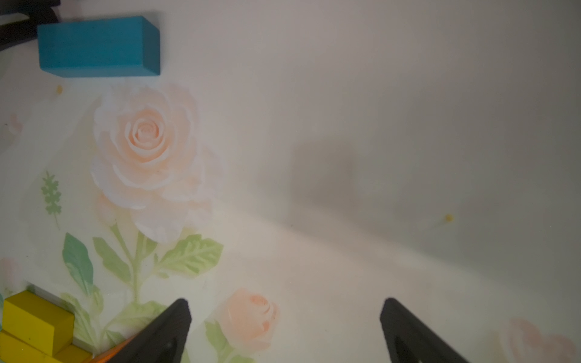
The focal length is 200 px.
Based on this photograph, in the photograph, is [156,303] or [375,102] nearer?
[375,102]

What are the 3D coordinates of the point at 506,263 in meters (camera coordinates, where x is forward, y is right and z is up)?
(0.116, 0.126, -0.041)

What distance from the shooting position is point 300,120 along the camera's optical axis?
0.431 feet

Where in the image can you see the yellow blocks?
(35, 317)

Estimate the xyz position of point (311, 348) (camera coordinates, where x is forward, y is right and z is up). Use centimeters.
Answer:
(14.6, 1.9, -10.9)

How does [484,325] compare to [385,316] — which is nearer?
[385,316]

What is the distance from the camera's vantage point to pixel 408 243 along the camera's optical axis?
126mm

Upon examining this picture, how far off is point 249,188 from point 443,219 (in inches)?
4.81

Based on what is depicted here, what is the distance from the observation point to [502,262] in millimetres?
116

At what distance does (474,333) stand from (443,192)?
8.3 centimetres

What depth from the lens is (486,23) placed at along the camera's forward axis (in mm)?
107

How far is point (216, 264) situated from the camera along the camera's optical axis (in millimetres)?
155

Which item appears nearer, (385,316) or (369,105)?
(385,316)

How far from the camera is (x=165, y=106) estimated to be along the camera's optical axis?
0.149 metres

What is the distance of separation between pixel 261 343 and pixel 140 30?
220 millimetres

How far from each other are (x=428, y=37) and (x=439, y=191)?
8.1 cm

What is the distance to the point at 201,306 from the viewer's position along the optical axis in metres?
0.161

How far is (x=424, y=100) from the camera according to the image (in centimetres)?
11.6
